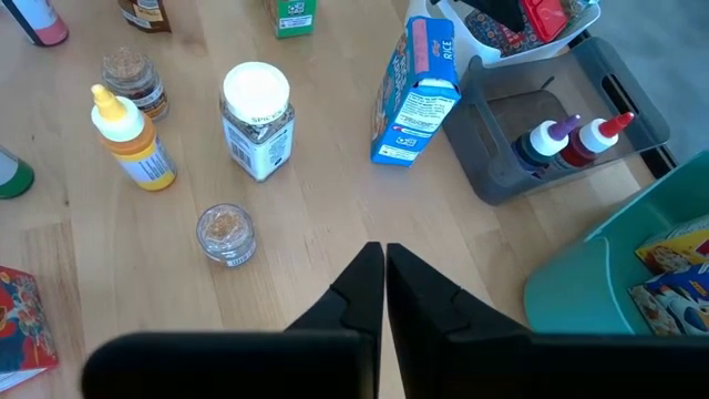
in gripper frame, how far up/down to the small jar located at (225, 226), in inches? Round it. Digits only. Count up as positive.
-2
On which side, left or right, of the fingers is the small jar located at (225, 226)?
left
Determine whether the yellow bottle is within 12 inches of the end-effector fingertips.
Yes
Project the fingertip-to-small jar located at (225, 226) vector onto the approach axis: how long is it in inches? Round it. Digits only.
5
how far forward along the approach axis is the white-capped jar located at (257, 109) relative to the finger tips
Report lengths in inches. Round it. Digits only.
6
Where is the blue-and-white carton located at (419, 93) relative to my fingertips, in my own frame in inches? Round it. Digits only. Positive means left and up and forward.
[-1, 1, 7]
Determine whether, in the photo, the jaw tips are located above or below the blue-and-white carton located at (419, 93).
Below
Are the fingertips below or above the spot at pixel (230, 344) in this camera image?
Above
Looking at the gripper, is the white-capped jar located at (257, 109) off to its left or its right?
left
